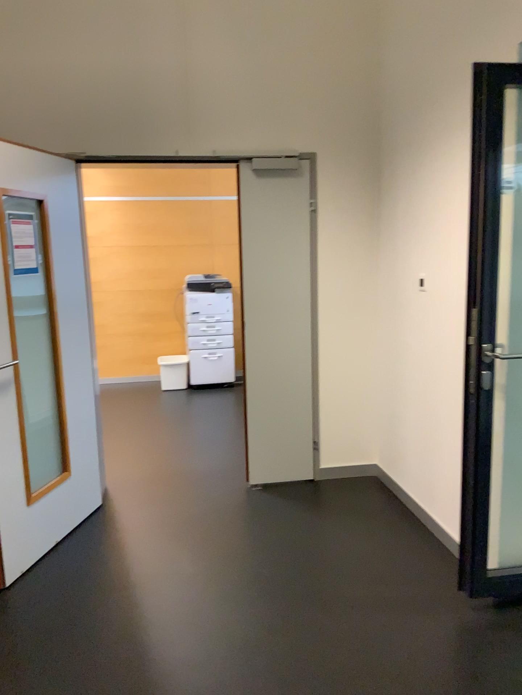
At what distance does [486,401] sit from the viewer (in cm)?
213

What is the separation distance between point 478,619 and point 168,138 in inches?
110

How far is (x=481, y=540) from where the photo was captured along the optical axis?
223 cm

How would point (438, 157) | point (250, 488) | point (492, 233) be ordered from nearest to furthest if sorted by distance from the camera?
point (492, 233) → point (438, 157) → point (250, 488)

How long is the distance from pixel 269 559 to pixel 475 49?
242 cm

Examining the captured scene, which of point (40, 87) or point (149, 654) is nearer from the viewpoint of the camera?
point (149, 654)

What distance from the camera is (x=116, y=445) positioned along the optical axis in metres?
4.41

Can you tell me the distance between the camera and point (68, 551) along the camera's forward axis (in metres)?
2.87

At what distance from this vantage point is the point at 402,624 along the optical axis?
7.33 feet

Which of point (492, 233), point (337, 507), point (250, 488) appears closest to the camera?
point (492, 233)

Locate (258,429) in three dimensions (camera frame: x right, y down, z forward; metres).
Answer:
(-0.01, 0.55, 3.59)

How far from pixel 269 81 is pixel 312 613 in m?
2.78

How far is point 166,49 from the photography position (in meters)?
3.21

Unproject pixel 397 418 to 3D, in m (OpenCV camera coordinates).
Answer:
(0.82, 0.47, 3.48)

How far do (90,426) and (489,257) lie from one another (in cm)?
225

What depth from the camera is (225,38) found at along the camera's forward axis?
3.25m

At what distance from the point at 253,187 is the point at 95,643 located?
2435 millimetres

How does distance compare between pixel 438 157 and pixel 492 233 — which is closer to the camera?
pixel 492 233

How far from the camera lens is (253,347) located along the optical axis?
3.54 metres

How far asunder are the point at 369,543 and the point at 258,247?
1.75m

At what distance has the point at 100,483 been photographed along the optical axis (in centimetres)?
345

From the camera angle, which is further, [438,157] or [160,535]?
[160,535]

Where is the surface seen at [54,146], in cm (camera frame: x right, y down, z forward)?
(-114, -108, 322)
